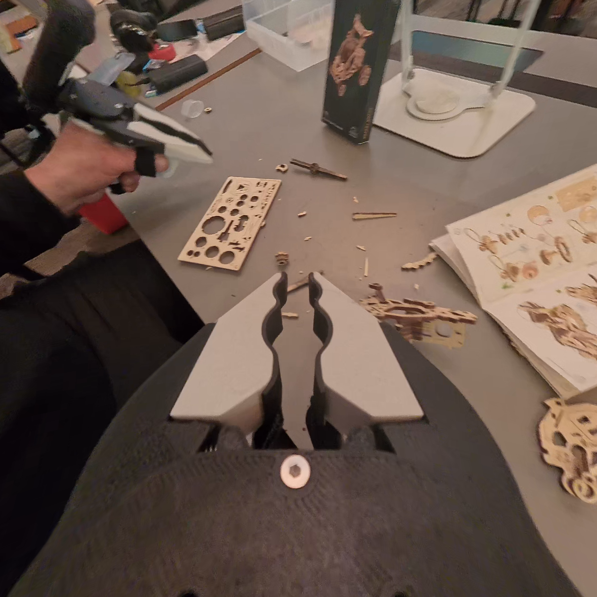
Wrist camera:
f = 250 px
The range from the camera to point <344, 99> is 36.1 centimeters.
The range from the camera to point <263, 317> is 9.7 centimeters.
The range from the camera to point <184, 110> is 50.0 centimeters.
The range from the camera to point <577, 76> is 37.6 centimeters.
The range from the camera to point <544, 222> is 24.5 centimeters.
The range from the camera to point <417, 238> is 29.1 centimeters.
